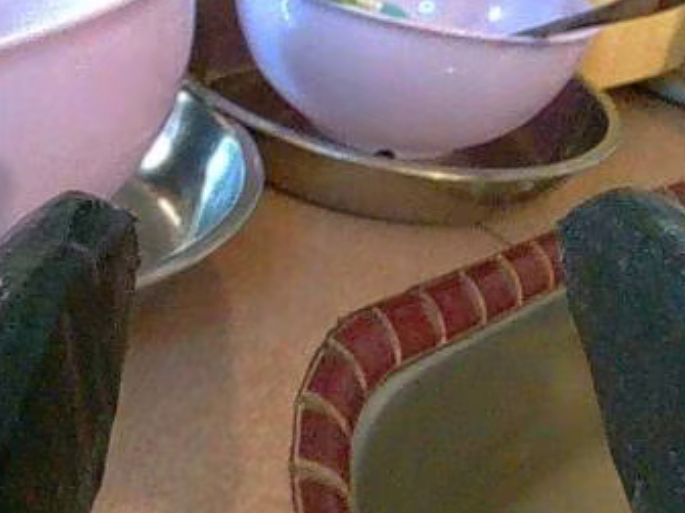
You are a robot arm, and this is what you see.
> At what distance from the camera does the point at (391, 37) appear?
The depth is 10.2 inches.
> Please report how much more distance separates the camera from the point at (207, 238) than from the point at (636, 234).
Roughly 4.1 inches farther from the camera.
> Depth estimate for the point at (634, 483), please.
About 3.5 inches.
> Check if the point at (232, 297) is closer to camera than the point at (5, 203).
Nope
> Give an estimate of the distance between the point at (207, 238) and the point at (283, 342).
The distance is about 1.5 inches.
> dist the point at (636, 234) to the point at (5, 203)?
Best guess: 4.6 inches.
